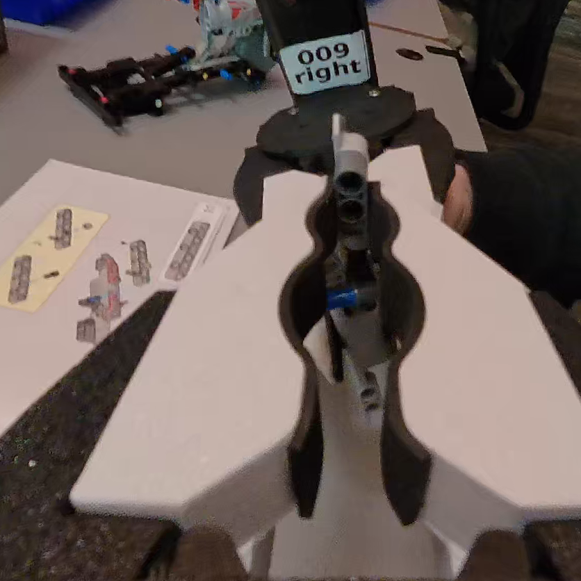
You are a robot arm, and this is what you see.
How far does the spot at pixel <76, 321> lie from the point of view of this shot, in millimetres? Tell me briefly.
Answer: Depth: 289 mm.
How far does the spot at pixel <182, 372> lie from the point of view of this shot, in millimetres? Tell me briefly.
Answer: Depth: 84 mm.
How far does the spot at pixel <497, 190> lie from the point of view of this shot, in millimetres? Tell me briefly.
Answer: Depth: 337 mm.
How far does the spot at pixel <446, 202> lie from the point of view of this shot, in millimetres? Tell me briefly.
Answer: Depth: 277 mm.
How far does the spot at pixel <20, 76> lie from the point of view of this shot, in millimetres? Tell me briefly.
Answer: Depth: 458 mm.
